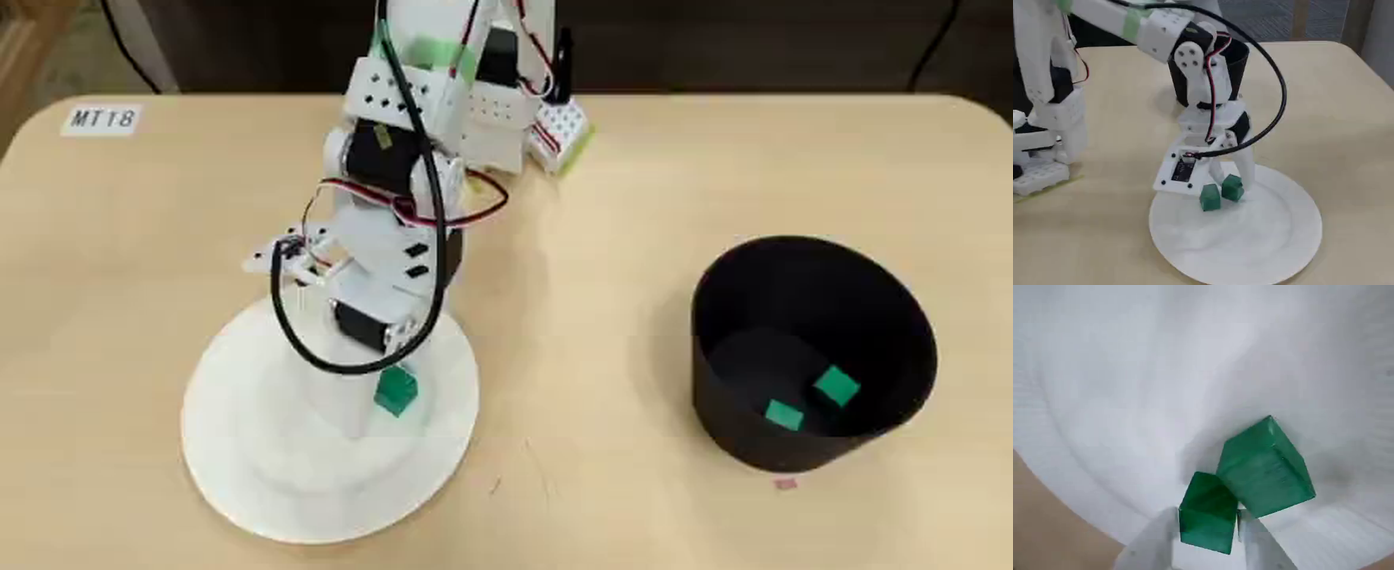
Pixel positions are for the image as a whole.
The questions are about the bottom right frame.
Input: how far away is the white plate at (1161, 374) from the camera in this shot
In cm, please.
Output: 9.1 cm
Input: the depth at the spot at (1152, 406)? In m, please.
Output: 0.100 m
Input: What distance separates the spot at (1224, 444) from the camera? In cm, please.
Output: 9.6 cm
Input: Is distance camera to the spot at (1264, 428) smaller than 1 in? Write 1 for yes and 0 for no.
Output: 0
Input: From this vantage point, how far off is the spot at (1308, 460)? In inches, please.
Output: 3.6 in
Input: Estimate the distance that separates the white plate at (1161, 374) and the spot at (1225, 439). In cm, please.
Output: 4.2 cm
